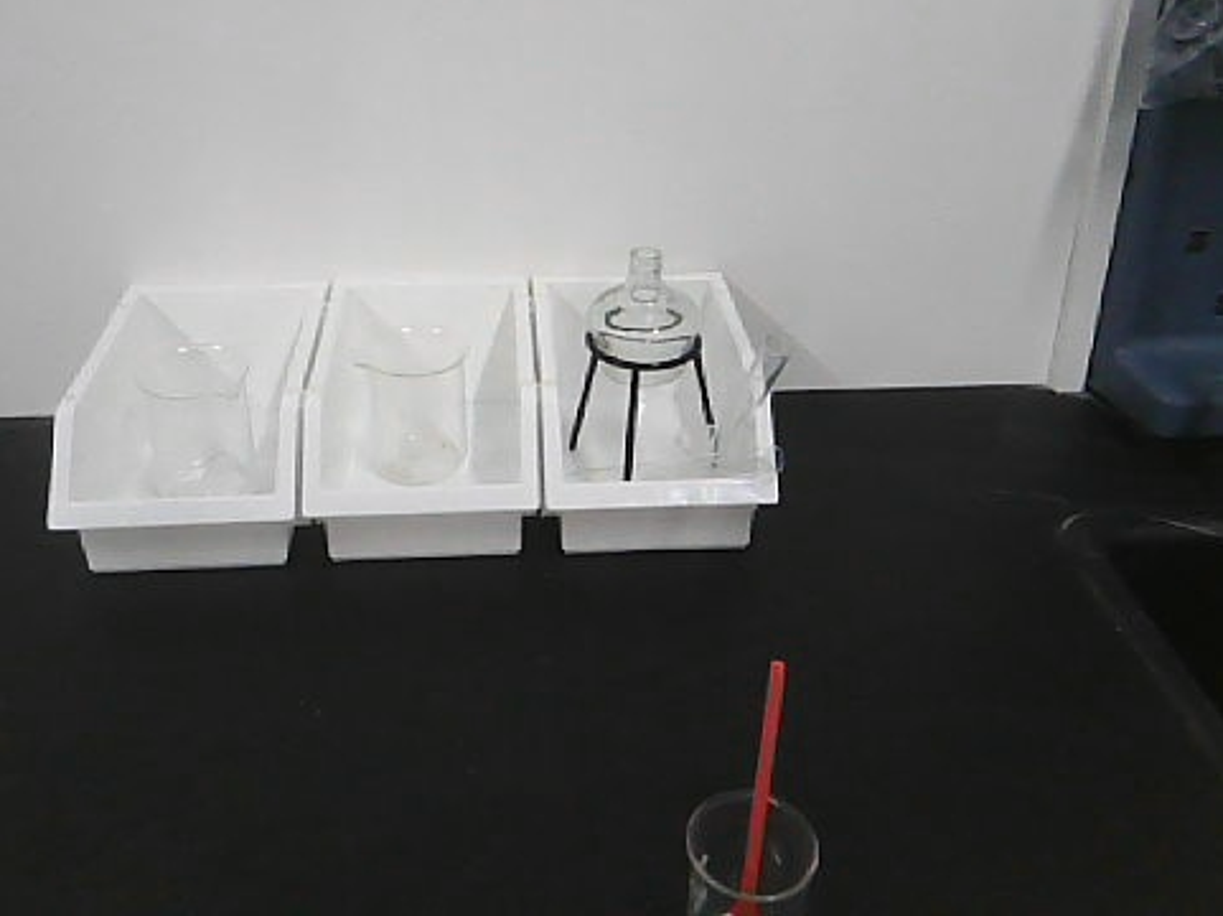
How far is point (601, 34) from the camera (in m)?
0.922
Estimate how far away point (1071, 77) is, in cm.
96.9
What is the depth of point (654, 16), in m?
0.924
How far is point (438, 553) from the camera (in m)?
0.847
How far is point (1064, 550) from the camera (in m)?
0.873
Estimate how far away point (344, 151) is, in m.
0.949
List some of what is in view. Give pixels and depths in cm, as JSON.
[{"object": "round glass flask", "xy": [644, 334], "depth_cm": 89.3}, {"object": "black wire tripod stand", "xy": [636, 365], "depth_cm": 86.5}]
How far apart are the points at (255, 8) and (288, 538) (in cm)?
37.8
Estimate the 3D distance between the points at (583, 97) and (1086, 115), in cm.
39.7
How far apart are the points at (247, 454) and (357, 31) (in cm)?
32.8
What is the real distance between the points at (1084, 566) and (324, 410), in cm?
53.1
